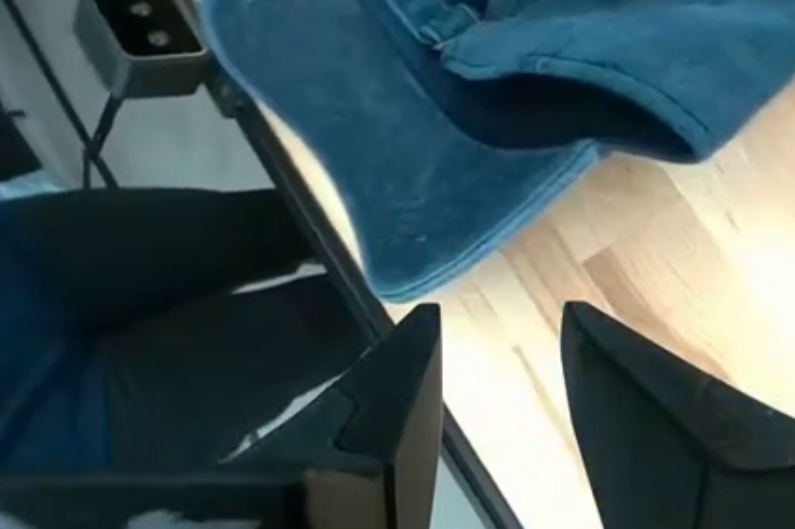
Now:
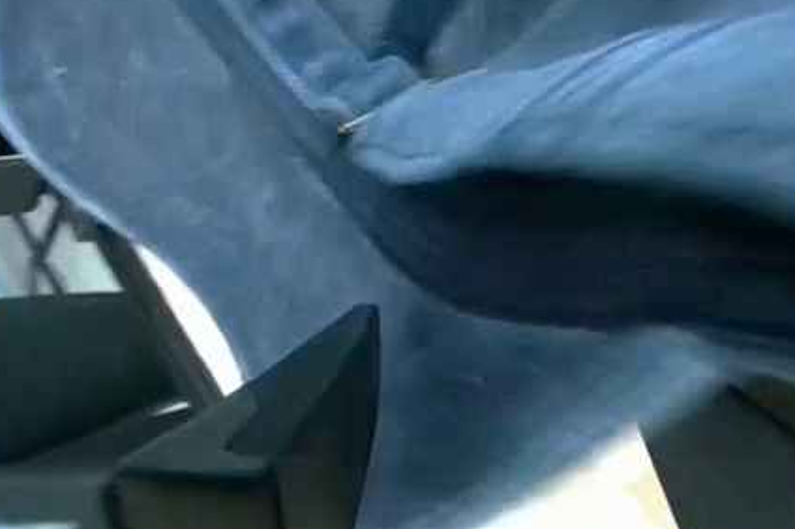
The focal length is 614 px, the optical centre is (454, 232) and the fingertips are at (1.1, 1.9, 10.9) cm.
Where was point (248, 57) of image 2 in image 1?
out of view
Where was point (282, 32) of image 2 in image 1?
out of view
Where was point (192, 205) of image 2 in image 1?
[320, 91]
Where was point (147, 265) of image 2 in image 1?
[278, 133]
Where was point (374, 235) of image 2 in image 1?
[445, 110]
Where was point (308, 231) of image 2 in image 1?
[401, 109]
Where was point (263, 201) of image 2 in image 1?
[370, 90]
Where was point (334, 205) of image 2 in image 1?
[420, 93]
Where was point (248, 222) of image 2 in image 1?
[360, 103]
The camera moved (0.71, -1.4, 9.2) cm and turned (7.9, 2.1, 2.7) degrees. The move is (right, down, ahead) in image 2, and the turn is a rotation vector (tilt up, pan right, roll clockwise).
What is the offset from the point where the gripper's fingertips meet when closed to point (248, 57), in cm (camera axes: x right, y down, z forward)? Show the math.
In image 1: out of view, so can't triangulate
Estimated depth: about 13.6 cm
Right of the camera = (x - centre x) * depth / focal length = (248 - 454) * 13.6 / 614 = -4.6 cm
Down from the camera = (y - centre y) * depth / focal length = (57 - 232) * 13.6 / 614 = -3.9 cm
From the fingertips = (right, down, depth) - fingertips = (-4.6, -3.9, 13.6) - (1.1, 1.9, 10.9) = (-5.7, -5.8, 2.7) cm
Between the fingers? no
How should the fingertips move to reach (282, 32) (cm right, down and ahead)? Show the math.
In image 1: out of view, so can't triangulate
Estimated depth: about 13.3 cm
Right of the camera = (x - centre x) * depth / focal length = (282 - 454) * 13.3 / 614 = -3.7 cm
Down from the camera = (y - centre y) * depth / focal length = (32 - 232) * 13.3 / 614 = -4.3 cm
From the fingertips = (right, down, depth) - fingertips = (-3.7, -4.3, 13.3) - (1.1, 1.9, 10.9) = (-4.8, -6.2, 2.4) cm
Between the fingers? no
